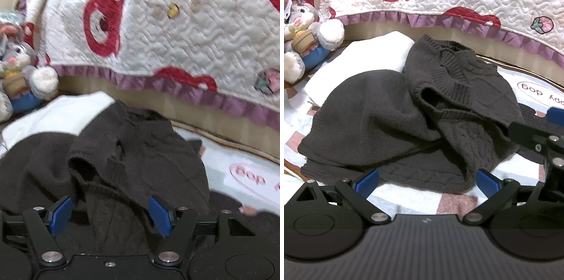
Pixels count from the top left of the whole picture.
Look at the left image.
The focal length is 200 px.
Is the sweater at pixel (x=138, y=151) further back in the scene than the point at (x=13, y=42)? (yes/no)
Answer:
No
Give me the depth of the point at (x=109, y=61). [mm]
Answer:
The depth is 613 millimetres.
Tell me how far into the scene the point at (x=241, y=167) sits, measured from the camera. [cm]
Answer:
I'd say 44.0 centimetres.
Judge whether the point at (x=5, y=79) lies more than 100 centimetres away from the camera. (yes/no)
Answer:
No
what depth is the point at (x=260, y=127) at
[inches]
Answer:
About 17.7 inches.
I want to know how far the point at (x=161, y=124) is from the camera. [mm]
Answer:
It's roughly 416 millimetres from the lens.
